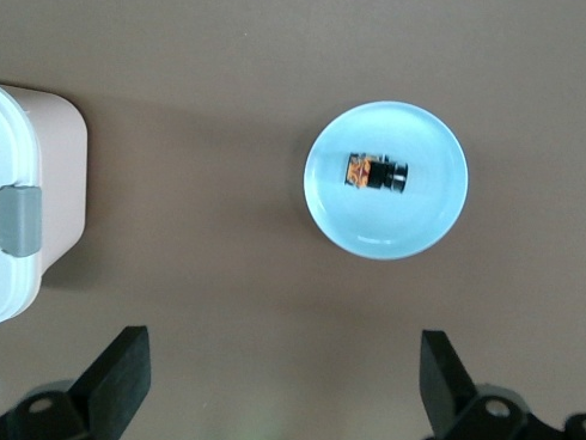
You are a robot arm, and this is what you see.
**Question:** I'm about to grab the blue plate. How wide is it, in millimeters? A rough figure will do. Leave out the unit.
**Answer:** 184

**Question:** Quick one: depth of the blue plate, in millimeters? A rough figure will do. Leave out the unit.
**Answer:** 541

